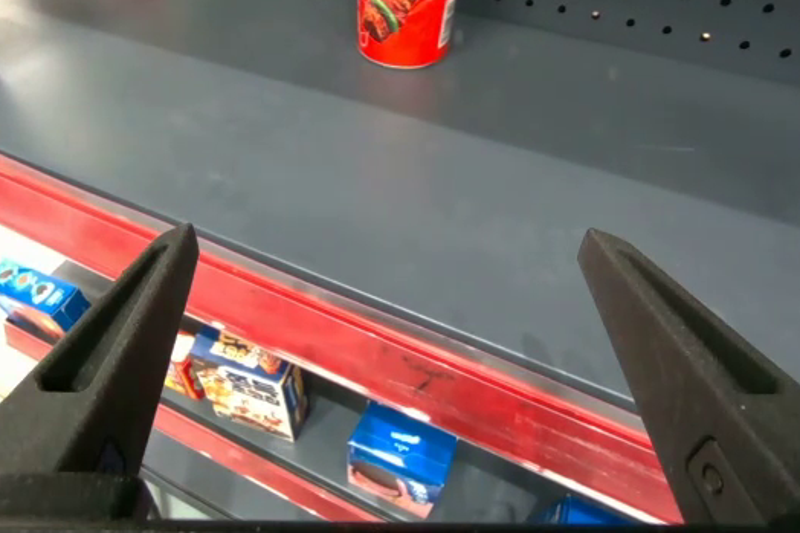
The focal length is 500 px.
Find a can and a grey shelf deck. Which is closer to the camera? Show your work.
Can: pixel (405, 16), depth ≈ 34.4 cm
Grey shelf deck: pixel (417, 184), depth ≈ 30.7 cm
Depths: 30.7 < 34.4
Closer to the camera: grey shelf deck
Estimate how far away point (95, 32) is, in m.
0.394
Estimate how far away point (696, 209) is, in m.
0.307
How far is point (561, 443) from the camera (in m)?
0.236
